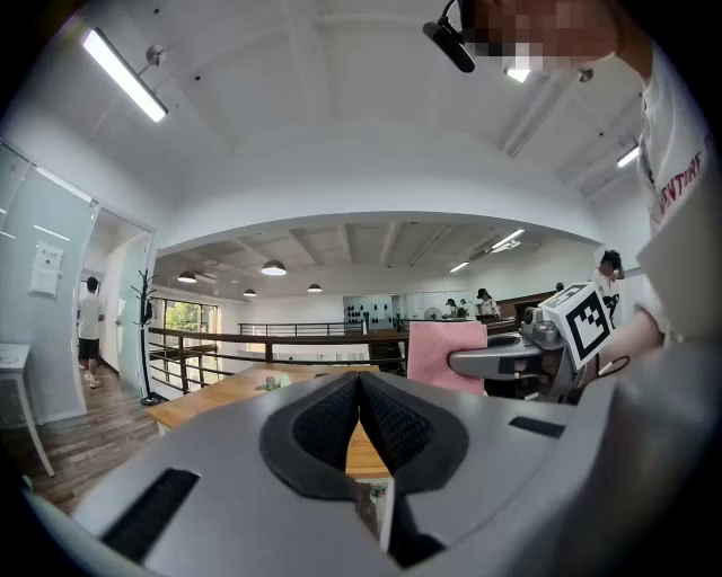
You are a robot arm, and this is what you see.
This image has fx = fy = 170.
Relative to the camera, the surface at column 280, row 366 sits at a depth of 1.21m.
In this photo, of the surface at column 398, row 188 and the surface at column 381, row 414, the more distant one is the surface at column 398, row 188.
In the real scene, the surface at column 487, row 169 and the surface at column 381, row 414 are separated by 3.01m, point to point.
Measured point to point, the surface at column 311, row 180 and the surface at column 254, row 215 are 0.74m apart.
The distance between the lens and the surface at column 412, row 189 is 1.64m.
